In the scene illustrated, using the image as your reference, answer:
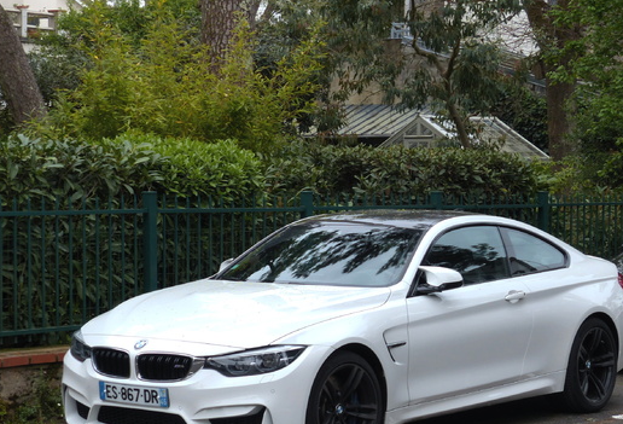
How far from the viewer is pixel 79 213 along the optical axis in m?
8.85

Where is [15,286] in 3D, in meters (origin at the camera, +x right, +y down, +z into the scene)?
(-2.24, 0.56, 8.57)

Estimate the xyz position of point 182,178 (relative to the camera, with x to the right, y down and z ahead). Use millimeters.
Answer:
(-1126, -296, 9935)

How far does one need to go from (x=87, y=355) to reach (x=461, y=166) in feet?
23.2

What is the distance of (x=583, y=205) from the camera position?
14.2 m

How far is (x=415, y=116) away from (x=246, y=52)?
18.9 metres

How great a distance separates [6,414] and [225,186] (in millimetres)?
3015

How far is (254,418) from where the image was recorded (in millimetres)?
6426

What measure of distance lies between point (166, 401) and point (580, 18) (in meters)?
13.9

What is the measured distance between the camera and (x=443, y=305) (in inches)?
294

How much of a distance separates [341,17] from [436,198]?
36.7ft

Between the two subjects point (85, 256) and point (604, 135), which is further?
point (604, 135)

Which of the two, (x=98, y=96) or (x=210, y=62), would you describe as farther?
(x=210, y=62)

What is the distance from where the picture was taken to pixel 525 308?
811 centimetres

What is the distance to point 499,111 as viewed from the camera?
36.7 meters

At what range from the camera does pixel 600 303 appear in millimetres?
8728

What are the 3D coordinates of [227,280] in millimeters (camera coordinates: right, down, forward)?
(-596, 489, 8043)

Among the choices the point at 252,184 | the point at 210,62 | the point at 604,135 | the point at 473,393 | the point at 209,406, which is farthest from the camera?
the point at 604,135

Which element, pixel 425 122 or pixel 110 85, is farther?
pixel 425 122

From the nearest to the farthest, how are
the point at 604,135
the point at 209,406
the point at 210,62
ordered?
1. the point at 209,406
2. the point at 210,62
3. the point at 604,135

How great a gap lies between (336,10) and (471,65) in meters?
2.89

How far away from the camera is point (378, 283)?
7416 millimetres

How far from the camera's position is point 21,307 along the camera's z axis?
28.7 ft
